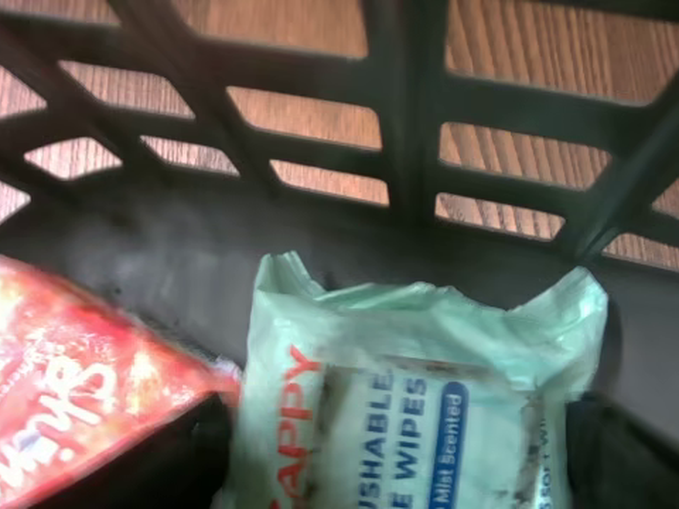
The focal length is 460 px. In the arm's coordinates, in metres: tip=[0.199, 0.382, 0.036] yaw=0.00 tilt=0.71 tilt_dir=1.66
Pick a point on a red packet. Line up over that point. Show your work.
Red packet: pixel (71, 382)
Going straight down, the gripper lands at: (399, 417)
Offset right in the image ≈ -0.066 m
Offset up in the image ≈ 0.006 m
Image right, in the arm's axes = (cos(yaw), sin(yaw)) = (cos(0.00), sin(0.00)) = (1.000, 0.000)
Image up, in the arm's axes = (-sin(yaw), cos(yaw)) = (0.000, 1.000)
Move = offset right × image right + offset up × image up = -0.066 × (1.000, 0.000) + 0.006 × (0.000, 1.000) = (-0.066, 0.006) m
Goal = tip + move = (0.199, 0.382) + (-0.066, 0.006) = (0.133, 0.388) m
Length of the move = √((-0.066)² + 0.006²) = 0.066 m
Lined up before the move (within 0.02 m)? 0.066 ≥ 0.02, so no
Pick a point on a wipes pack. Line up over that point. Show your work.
Wipes pack: pixel (410, 382)
Going straight down, the gripper lands at: (399, 417)
Offset right in the image ≈ 0.003 m
Offset up in the image ≈ 0.008 m
Image right, in the arm's axes = (cos(yaw), sin(yaw)) = (cos(0.00), sin(0.00)) = (1.000, 0.000)
Image up, in the arm's axes = (-sin(yaw), cos(yaw)) = (0.000, 1.000)
Move = offset right × image right + offset up × image up = 0.003 × (1.000, 0.000) + 0.008 × (0.000, 1.000) = (0.003, 0.008) m
Goal = tip + move = (0.199, 0.382) + (0.003, 0.008) = (0.202, 0.390) m
Length of the move = √(0.003² + 0.008²) = 0.009 m
Lined up before the move (within 0.02 m)? 0.009 < 0.02, so yes
